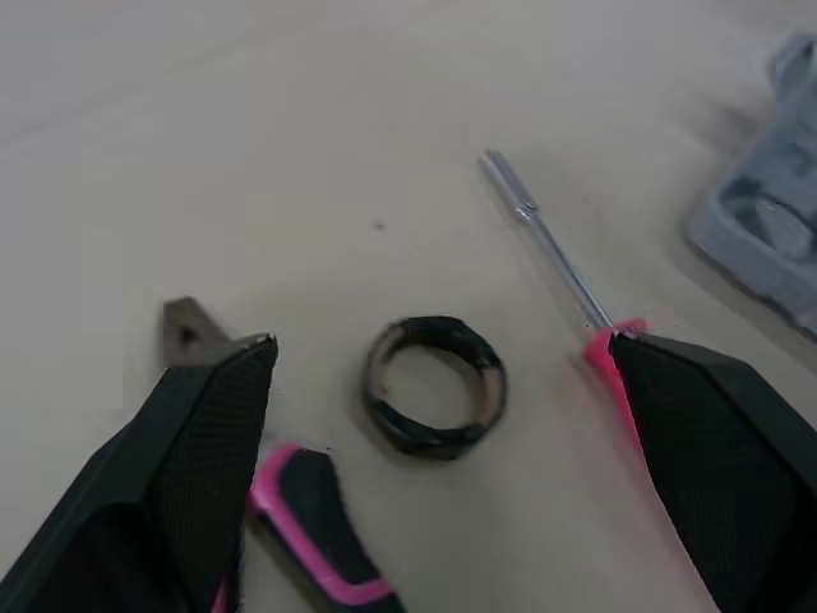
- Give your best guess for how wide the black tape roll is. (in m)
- Roughly 0.042 m.
